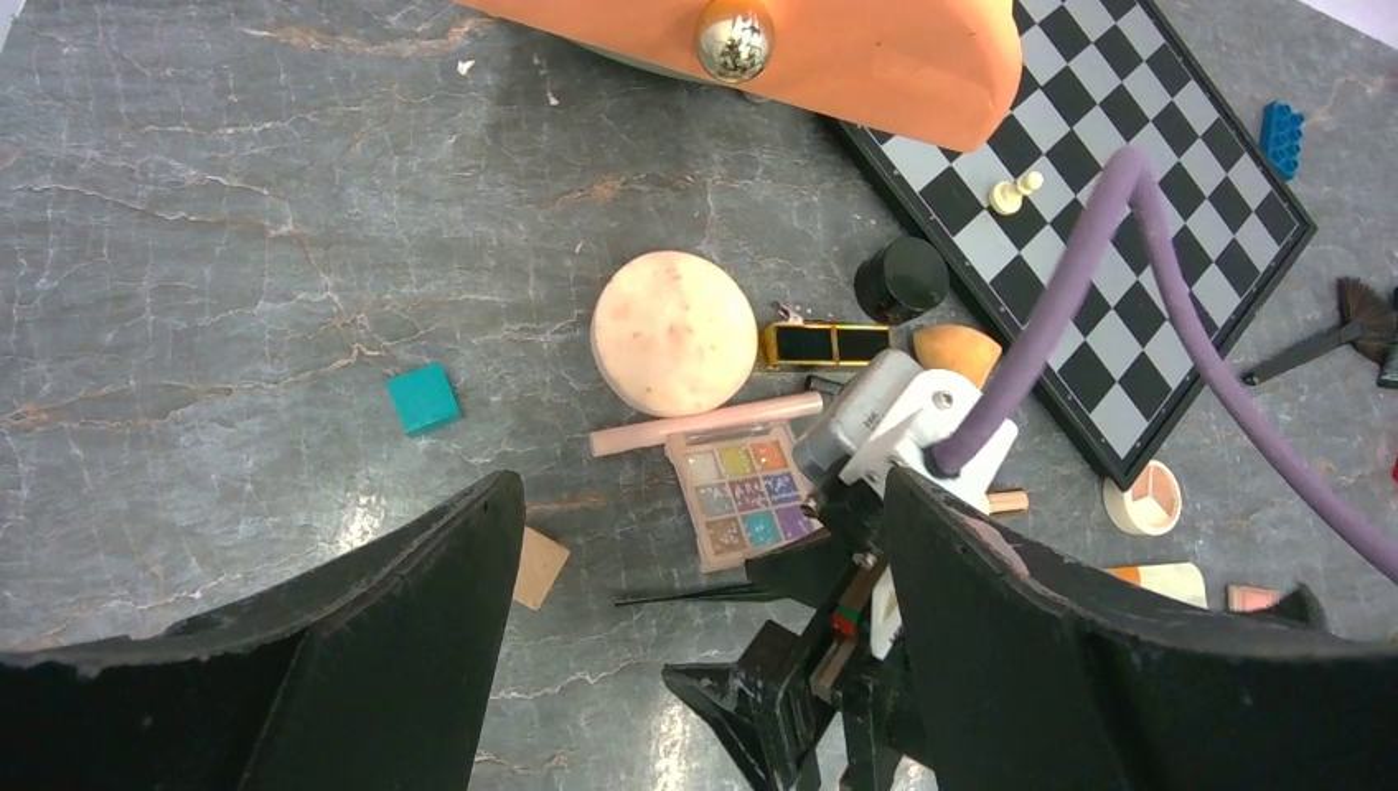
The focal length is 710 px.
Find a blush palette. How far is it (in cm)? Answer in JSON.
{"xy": [744, 486], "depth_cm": 37.4}
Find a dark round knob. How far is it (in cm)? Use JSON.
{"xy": [900, 279], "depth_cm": 40.2}
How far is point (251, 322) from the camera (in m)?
0.321
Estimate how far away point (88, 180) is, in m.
0.310
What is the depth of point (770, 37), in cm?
19.9
